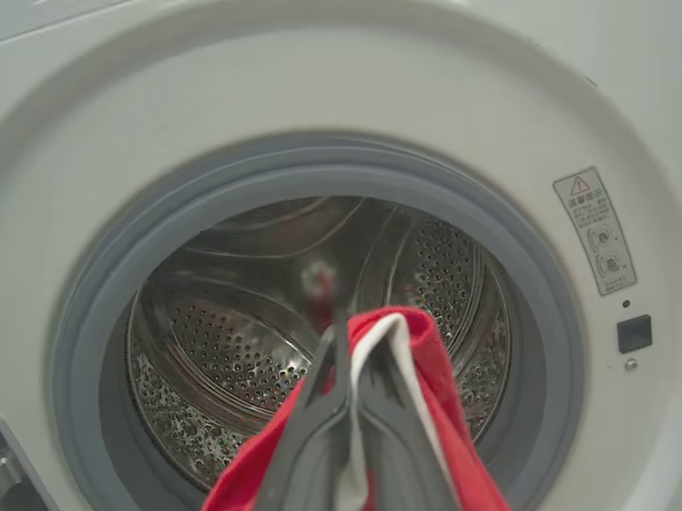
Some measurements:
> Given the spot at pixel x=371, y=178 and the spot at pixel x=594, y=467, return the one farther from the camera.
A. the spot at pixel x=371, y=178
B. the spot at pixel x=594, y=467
B
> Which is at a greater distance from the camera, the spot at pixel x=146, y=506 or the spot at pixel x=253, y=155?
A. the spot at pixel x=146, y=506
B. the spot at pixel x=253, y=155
A
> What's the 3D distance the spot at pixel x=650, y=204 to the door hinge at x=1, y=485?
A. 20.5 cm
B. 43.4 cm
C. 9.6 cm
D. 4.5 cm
B
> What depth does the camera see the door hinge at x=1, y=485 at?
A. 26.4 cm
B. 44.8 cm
A
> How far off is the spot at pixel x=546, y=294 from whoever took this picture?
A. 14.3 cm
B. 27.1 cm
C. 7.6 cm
B
